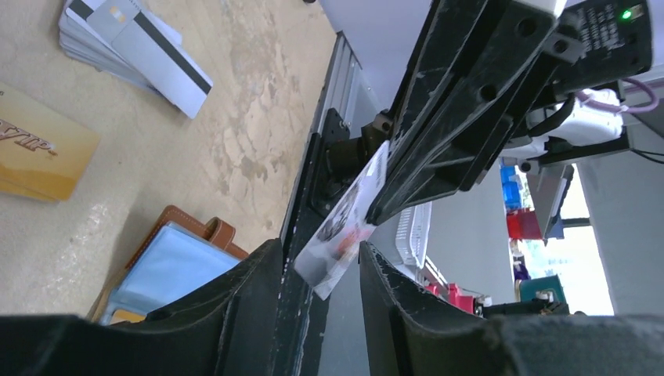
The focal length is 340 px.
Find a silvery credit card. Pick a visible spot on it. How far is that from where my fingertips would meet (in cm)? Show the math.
Where the fingertips would meet: at (319, 246), depth ≈ 14.8 cm
Silvery credit card: at (344, 231), depth ≈ 15.0 cm
Ahead = object depth - fingertip depth = 15.0 - 14.8 = 0.2 cm
Right of the fingertips ≈ 1.1 cm
Down from the fingertips ≈ -0.6 cm
Straight-line distance = √(ahead² + right² + down²) = √(0.2² + 1.1² + (-0.6)²) = 1.3 cm
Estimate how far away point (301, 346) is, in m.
0.427
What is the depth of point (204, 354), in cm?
5.9
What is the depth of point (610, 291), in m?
2.247
